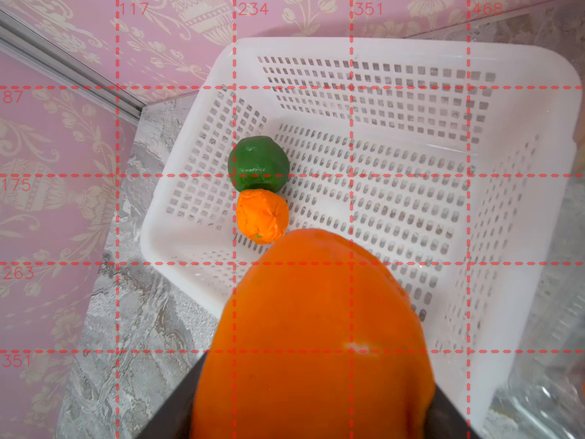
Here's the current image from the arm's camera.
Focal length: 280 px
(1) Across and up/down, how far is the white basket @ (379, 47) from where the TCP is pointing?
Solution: 0.067m right, then 0.091m up.
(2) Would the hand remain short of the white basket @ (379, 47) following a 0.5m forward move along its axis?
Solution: Nope.
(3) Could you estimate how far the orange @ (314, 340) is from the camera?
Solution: About 0.068m.
